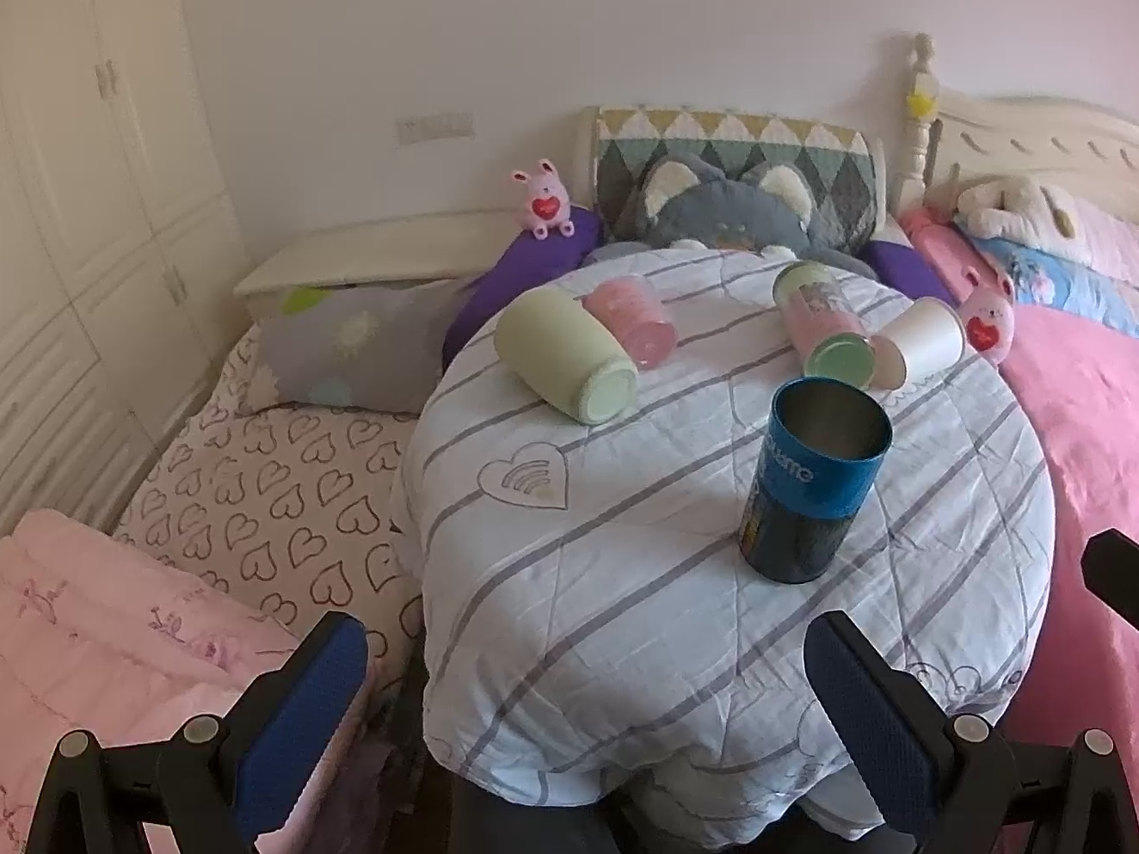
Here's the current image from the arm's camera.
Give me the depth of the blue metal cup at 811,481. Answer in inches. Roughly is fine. It's about 9 in away.
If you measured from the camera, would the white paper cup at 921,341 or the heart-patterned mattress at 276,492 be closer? The white paper cup sits closer.
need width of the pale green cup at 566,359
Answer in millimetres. It measures about 74 mm.
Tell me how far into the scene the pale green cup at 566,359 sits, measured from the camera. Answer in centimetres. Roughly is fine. It's 38 cm away.
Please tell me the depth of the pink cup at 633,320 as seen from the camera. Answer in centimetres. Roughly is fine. Depth: 42 cm.
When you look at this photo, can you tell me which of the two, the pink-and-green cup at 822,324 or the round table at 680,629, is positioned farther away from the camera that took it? My answer is the pink-and-green cup.
